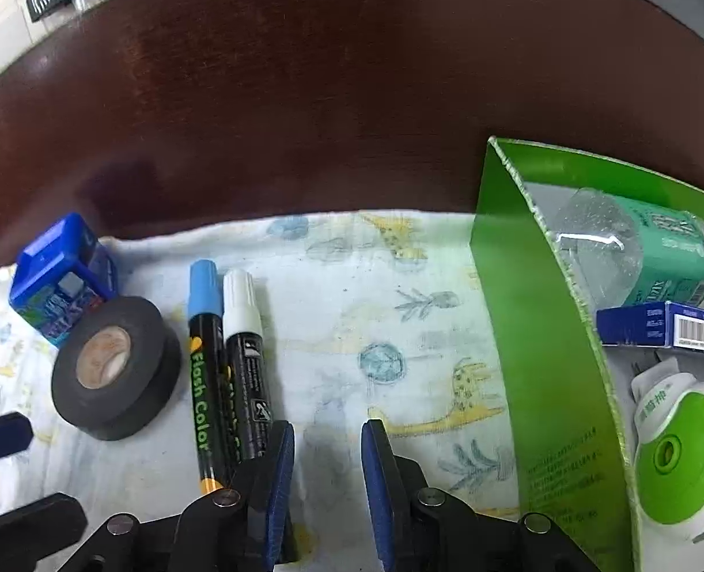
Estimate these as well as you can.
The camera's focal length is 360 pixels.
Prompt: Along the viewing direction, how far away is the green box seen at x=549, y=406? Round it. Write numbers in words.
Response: Nine centimetres

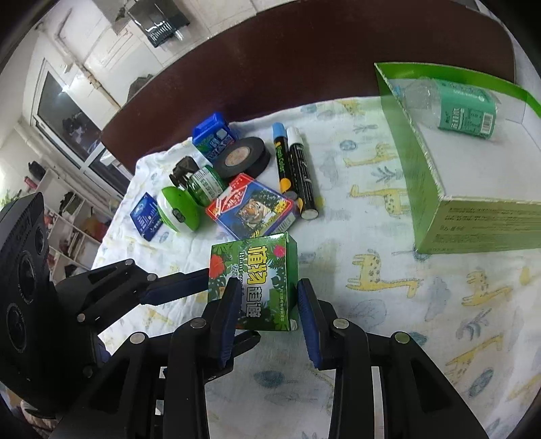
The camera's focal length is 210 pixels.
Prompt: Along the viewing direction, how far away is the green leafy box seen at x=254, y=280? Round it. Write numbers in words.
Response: Twelve centimetres

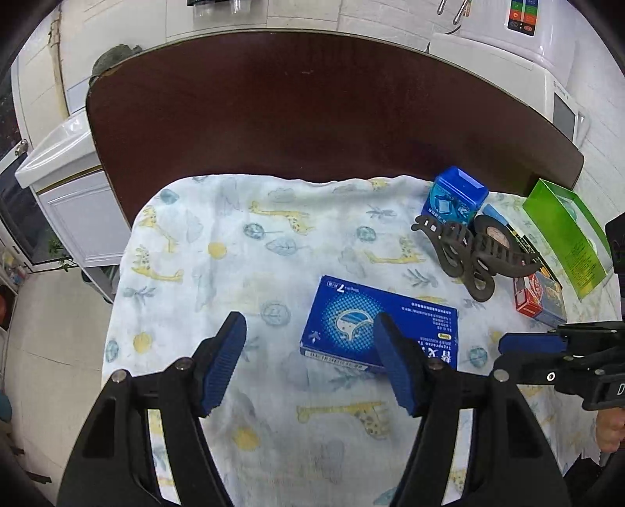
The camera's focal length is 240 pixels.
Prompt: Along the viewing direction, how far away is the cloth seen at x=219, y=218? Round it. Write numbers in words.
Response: Twenty-one centimetres

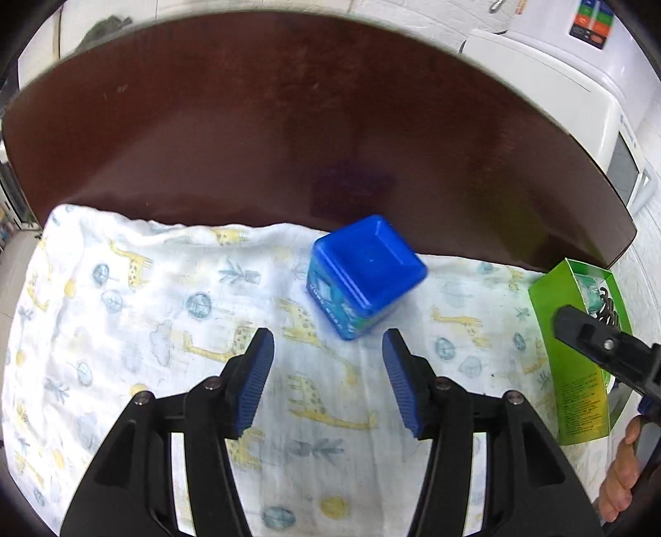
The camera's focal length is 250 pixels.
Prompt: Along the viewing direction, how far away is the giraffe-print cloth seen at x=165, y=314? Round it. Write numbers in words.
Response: Fifteen centimetres

